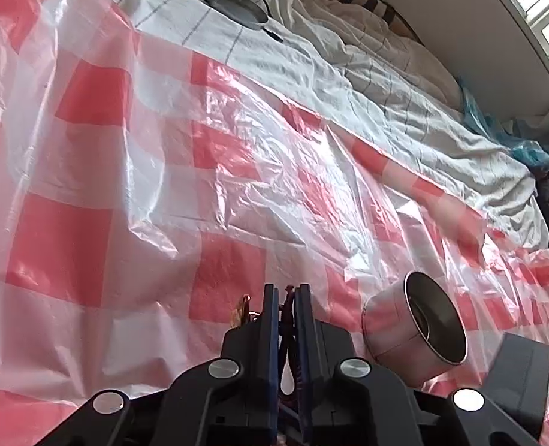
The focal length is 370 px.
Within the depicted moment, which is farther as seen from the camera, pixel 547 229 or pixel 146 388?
pixel 547 229

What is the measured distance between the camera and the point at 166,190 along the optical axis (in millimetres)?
226

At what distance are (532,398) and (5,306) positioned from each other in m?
0.224

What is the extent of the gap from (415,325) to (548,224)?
1.034 meters

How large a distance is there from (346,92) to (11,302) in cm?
59.5

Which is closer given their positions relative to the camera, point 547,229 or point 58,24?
point 58,24

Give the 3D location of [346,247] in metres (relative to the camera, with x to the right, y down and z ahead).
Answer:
(0.067, 0.023, 0.340)

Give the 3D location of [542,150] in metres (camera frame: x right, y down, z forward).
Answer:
(0.972, -0.250, 1.067)

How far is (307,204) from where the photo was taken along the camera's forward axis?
324 millimetres

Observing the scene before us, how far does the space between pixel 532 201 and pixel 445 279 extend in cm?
85.1

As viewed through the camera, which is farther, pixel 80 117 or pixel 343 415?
pixel 80 117

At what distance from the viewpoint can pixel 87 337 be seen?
0.543 ft

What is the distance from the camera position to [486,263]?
0.551 m

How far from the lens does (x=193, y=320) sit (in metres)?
0.207

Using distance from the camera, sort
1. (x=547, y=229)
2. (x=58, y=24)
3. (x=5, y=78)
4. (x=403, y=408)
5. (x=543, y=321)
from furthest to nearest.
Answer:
(x=547, y=229) > (x=543, y=321) > (x=58, y=24) > (x=5, y=78) > (x=403, y=408)

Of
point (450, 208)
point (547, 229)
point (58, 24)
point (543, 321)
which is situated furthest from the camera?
point (547, 229)

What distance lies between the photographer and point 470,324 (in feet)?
1.306

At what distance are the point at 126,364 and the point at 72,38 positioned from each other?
8.54 inches

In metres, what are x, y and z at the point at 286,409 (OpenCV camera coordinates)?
(0.006, 0.104, 0.187)

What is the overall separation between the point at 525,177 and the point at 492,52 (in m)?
0.451

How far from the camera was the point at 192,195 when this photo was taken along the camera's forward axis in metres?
0.236

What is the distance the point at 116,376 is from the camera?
0.166 meters

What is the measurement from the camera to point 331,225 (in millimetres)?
339
